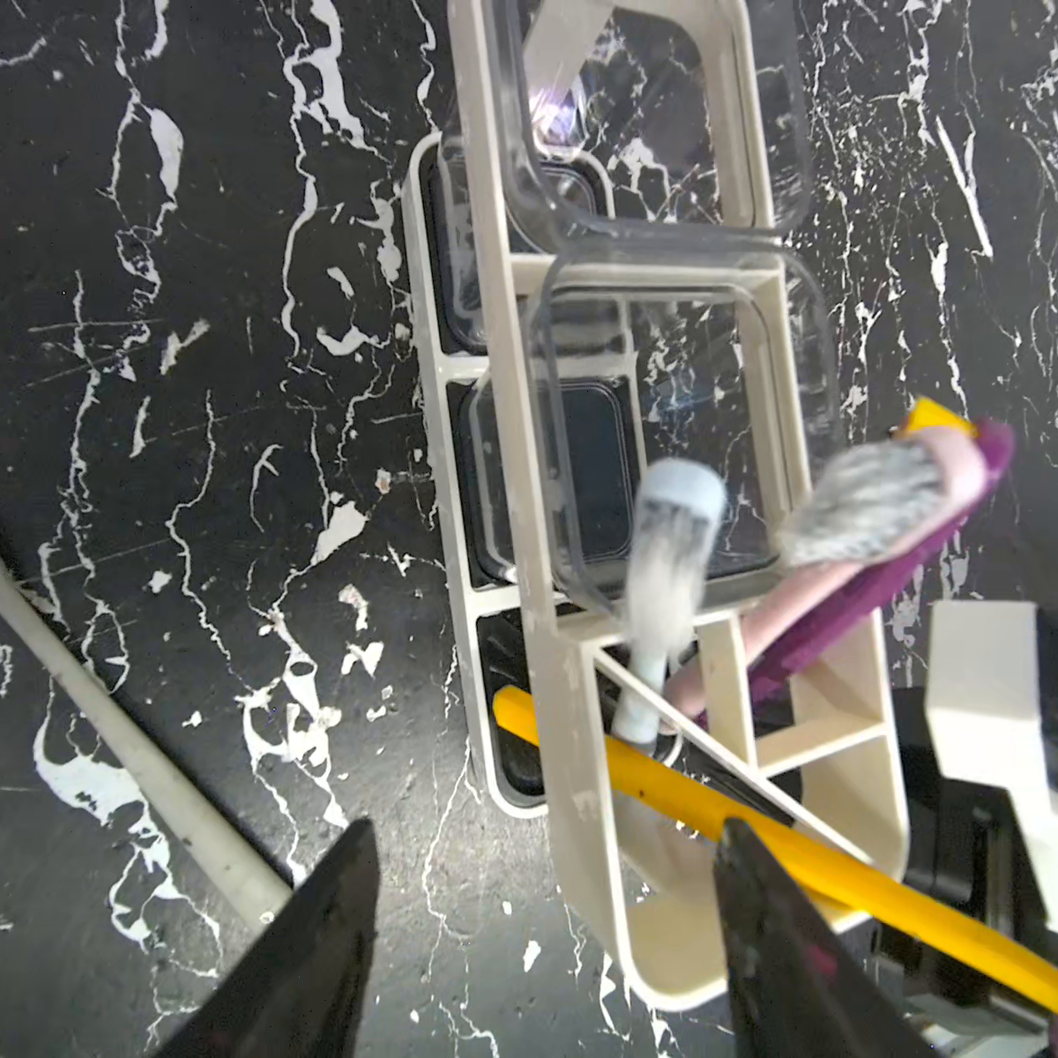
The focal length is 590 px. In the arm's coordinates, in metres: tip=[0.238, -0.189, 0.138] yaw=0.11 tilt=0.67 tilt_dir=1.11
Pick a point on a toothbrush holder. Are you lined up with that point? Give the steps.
Toothbrush holder: pixel (522, 458)
Where the gripper would land if it went straight down: (413, 699)
Gap right in the picture ~ 0.006 m
Gap up in the picture ~ 0.065 m
Picture right, in the arm's axes = (cos(yaw), sin(yaw)) = (cos(0.11), sin(0.11)) = (0.994, 0.110)
Picture up, in the arm's axes = (-sin(yaw), cos(yaw)) = (-0.110, 0.994)
Move = gap right * picture right + gap up * picture up = 0.006 * (0.994, 0.110) + 0.065 * (-0.110, 0.994) = (-0.001, 0.065) m
Target = tip + move = (0.238, -0.189) + (-0.001, 0.065) = (0.237, -0.124) m
Length of the move = sqrt((-0.001)**2 + 0.065**2) = 0.065 m
Lined up (within 0.02 m)? 0.065 >= 0.02, so no
